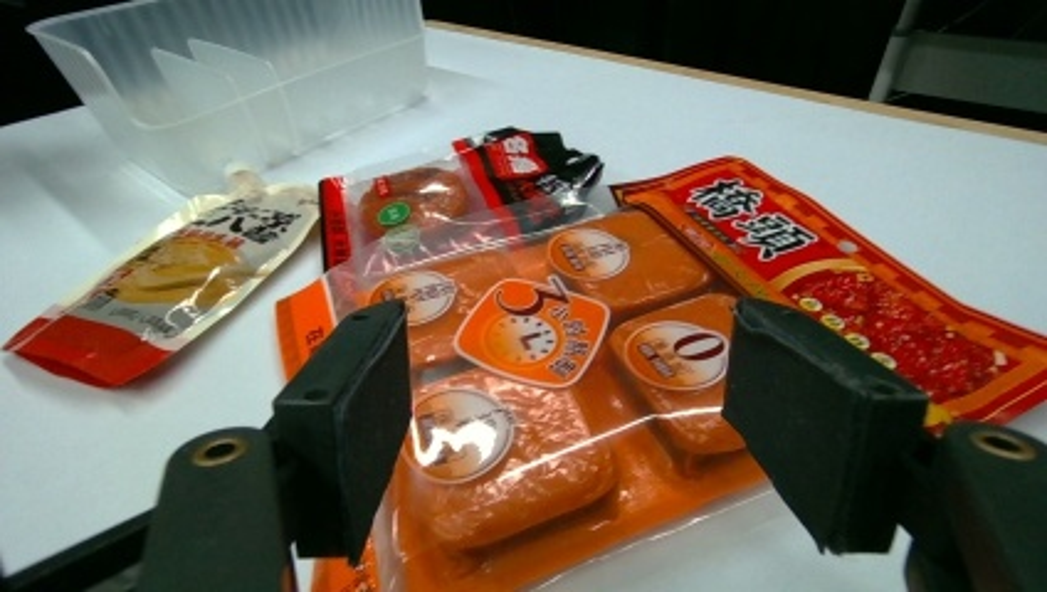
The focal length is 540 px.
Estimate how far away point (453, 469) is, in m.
0.159
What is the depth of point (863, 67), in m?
1.839
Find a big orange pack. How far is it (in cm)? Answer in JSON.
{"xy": [544, 408], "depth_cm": 17.4}
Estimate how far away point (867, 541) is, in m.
0.068
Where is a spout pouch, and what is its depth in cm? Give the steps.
Position in the image: (174, 279)
Edge pixels: (55, 373), (305, 185)
Size in pixels = sqrt((305 - 55)^2 + (373 - 185)^2) = 313 px
Actual size ≈ 15.7 cm
Depth = focal length * actual size / size in pixels = 540 * 15.7 / 313 = 27.1 cm
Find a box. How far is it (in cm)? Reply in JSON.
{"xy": [248, 75], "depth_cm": 36.1}
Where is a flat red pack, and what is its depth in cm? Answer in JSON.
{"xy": [853, 284], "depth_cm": 22.5}
